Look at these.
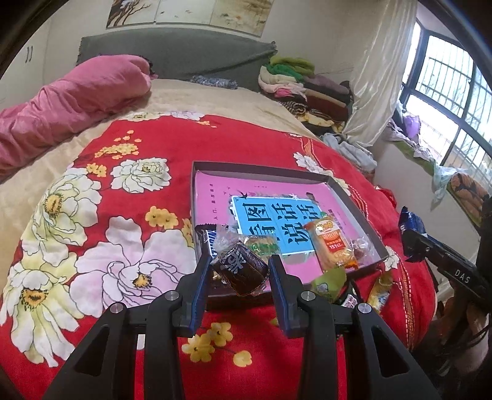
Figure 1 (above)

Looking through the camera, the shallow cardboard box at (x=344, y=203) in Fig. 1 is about 36 centimetres away.
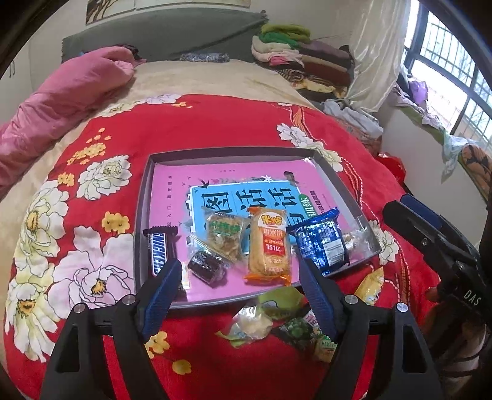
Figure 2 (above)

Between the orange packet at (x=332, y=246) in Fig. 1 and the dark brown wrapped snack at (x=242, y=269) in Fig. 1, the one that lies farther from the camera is the orange packet.
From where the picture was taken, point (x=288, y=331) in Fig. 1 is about 6 centimetres away.
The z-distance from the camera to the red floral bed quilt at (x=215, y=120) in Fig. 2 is 41 centimetres.
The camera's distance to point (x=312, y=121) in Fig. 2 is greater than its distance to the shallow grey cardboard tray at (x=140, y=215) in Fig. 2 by 31 centimetres.
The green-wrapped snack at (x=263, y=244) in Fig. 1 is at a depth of 21 centimetres.
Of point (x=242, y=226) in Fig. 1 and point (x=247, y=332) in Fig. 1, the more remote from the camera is point (x=242, y=226) in Fig. 1.
